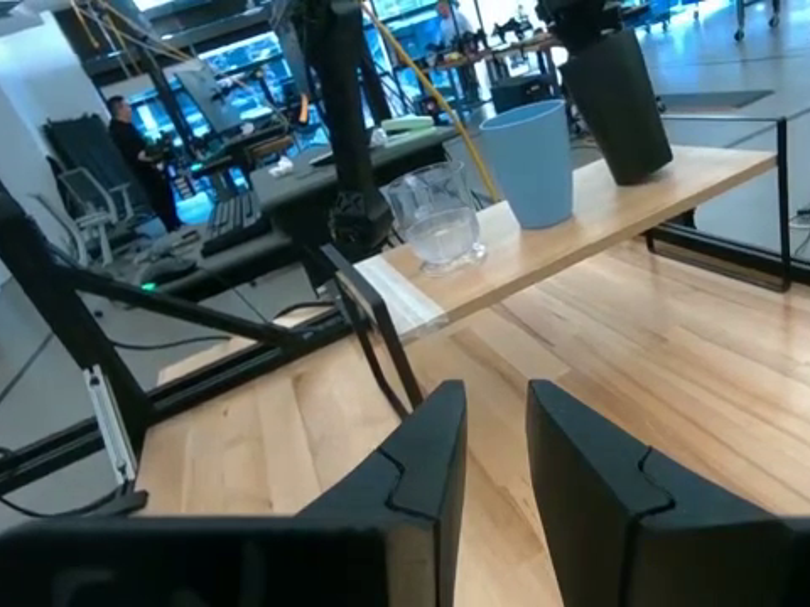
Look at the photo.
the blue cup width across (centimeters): 7.2
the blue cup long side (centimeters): 11.4
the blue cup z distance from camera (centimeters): 47.5
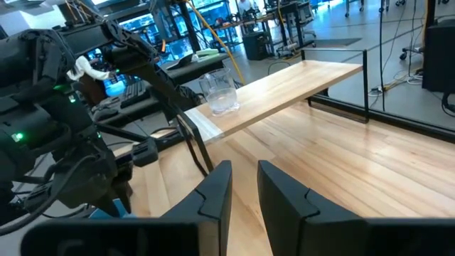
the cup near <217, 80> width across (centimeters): 6.5
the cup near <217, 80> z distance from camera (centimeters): 48.3
